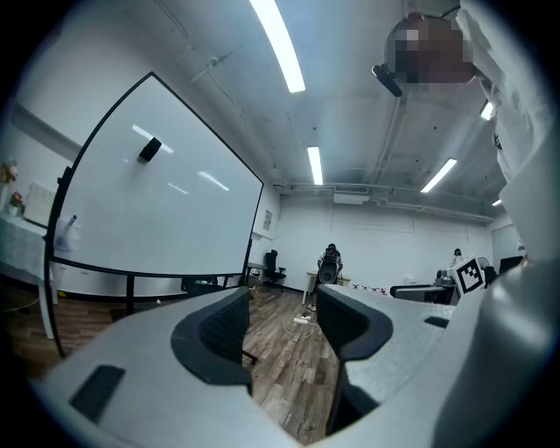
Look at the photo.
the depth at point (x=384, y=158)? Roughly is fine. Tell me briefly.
Depth: 2.5 metres.
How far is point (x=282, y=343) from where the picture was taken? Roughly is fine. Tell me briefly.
Around 1.3 metres.
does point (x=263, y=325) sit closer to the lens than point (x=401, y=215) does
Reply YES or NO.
YES.
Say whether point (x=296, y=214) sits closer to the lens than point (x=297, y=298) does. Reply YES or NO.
NO.
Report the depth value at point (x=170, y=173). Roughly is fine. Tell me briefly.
0.5 metres.
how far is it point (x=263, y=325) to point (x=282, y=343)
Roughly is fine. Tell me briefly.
0.5 metres
